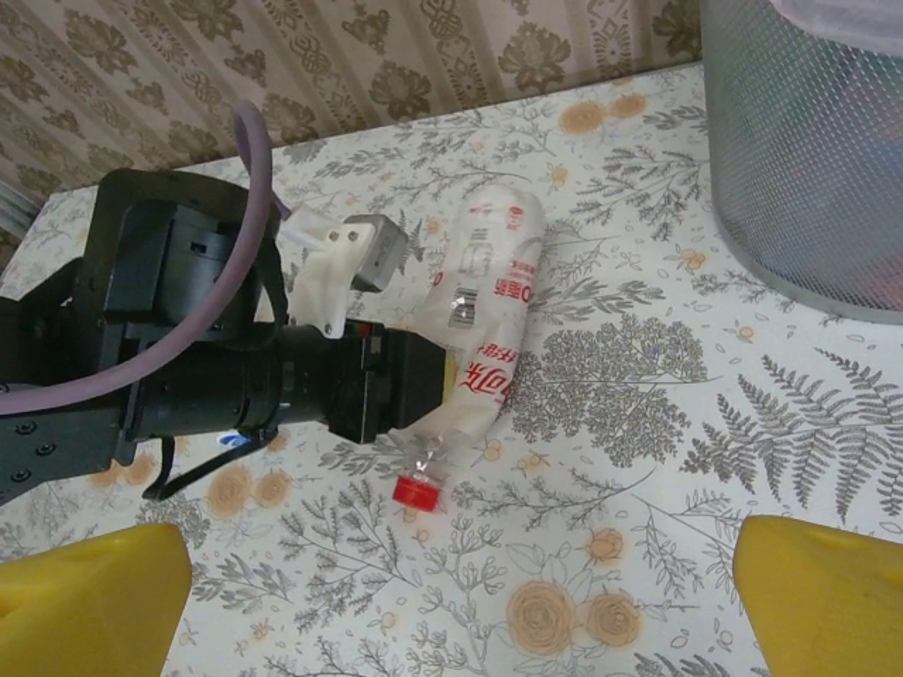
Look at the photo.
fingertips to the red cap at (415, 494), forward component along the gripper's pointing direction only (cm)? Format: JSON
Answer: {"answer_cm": 21.0}
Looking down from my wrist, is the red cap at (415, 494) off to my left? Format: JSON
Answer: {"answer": true}
